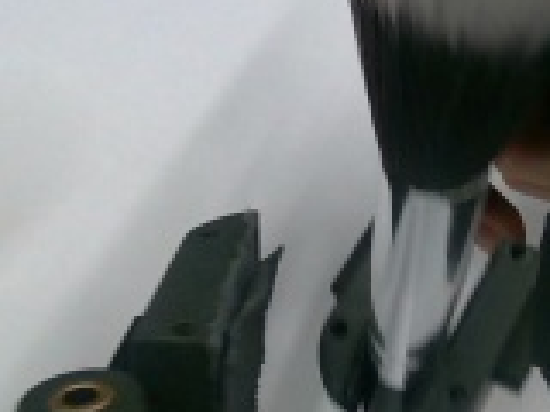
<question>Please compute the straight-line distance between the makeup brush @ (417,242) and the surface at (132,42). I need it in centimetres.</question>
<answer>They're about 27.7cm apart.</answer>
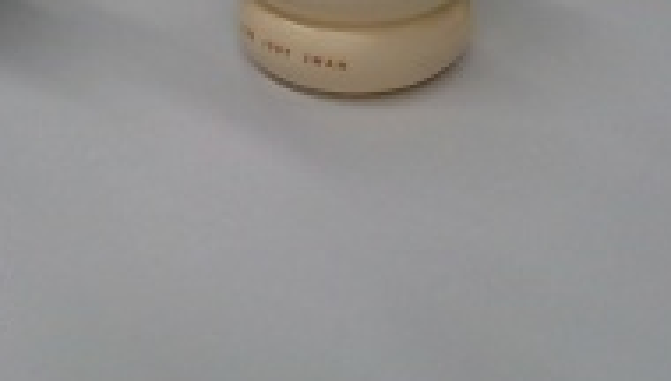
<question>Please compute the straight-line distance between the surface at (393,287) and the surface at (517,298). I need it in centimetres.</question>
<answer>They're about 3.6cm apart.</answer>
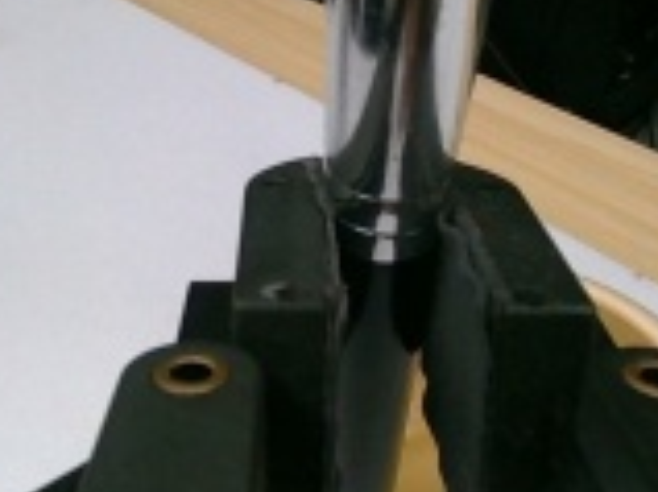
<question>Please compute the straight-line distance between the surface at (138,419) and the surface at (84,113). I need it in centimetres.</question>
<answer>They're about 39.2cm apart.</answer>
